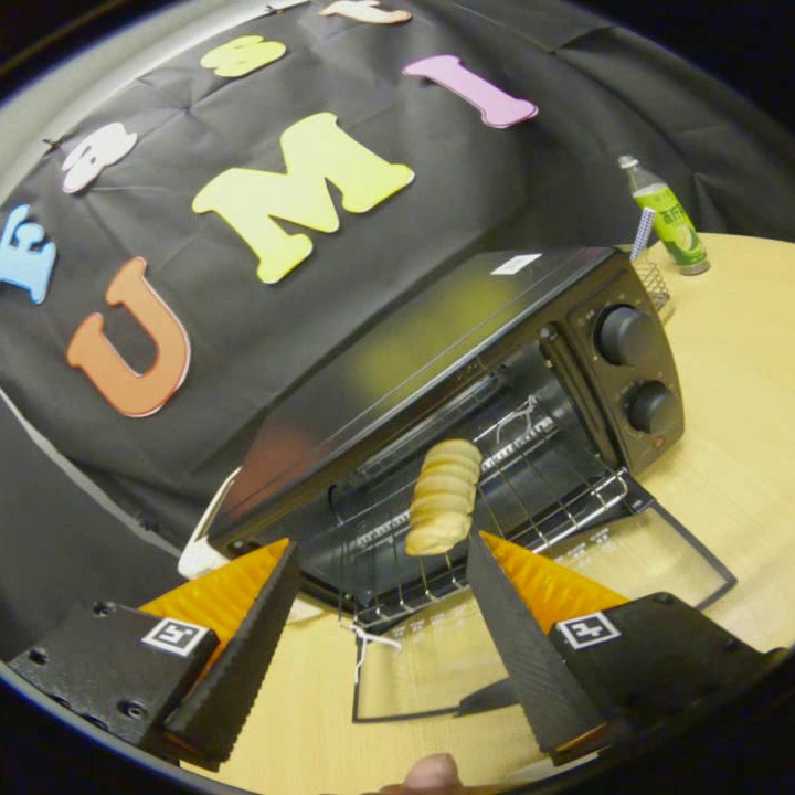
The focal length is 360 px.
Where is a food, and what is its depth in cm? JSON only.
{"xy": [444, 498], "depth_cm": 23.4}
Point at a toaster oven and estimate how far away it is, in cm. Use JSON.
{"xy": [463, 366], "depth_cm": 16.9}
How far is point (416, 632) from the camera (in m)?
0.247
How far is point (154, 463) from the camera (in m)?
0.706
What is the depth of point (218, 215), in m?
0.561
